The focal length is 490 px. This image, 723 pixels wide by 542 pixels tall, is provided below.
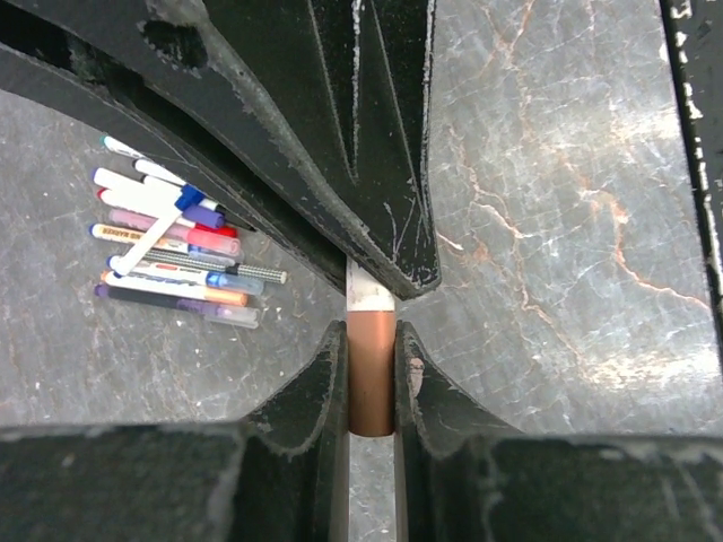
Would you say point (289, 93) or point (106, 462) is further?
point (289, 93)

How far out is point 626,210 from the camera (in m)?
0.307

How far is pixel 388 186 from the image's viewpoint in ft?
0.368

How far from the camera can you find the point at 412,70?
112mm

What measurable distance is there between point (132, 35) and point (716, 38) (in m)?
0.359

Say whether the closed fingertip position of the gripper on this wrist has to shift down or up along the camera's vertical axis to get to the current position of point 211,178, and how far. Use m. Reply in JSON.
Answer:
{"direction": "up", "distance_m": 0.038}

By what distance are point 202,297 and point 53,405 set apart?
17.1 cm

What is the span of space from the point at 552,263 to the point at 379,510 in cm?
21.0

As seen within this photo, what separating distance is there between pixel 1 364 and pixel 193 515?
1.631 feet

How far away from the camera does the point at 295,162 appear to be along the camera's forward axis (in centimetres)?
8.9

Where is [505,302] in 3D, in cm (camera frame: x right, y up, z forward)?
(9.7, -2.1, 32.5)

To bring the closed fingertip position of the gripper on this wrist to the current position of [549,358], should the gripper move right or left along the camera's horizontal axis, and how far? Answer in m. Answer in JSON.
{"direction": "right", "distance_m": 0.120}

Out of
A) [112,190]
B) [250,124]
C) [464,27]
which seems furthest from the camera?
[112,190]

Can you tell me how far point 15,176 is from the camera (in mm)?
426

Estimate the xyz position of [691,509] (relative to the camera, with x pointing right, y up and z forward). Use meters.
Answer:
(0.022, -0.016, 0.031)

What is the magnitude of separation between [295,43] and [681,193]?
0.988 ft

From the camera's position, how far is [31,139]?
0.422 m

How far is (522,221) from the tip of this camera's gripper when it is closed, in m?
0.209

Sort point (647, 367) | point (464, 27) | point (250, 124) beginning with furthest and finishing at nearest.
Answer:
point (464, 27), point (647, 367), point (250, 124)

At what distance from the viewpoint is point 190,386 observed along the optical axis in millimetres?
382

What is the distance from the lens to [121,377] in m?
0.397

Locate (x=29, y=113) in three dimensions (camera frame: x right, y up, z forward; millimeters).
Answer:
(-281, 134, 423)

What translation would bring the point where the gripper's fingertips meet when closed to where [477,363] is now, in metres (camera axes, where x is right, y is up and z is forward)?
(0.075, -0.043, 0.180)

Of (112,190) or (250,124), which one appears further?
(112,190)

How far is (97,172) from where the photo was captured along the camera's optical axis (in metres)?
0.390

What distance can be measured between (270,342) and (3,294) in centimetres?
24.9

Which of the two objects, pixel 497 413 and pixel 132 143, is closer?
pixel 132 143
